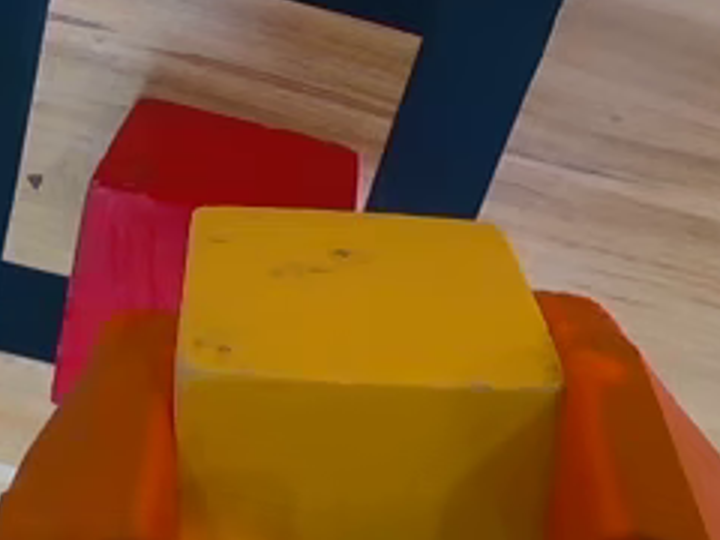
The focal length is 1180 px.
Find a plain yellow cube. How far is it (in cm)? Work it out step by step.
Location: (367, 355)
Edge pixels: (178, 416), (553, 430)
Size in pixels = √((553 − 178)² + (430 − 416)²) = 375 px
True size ≈ 3.9 cm
Depth = focal length × true size / size in pixels = 1180 × 3.9 / 375 = 12.3 cm
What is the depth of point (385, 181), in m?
0.210
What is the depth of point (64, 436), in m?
0.118
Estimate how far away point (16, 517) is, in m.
0.107
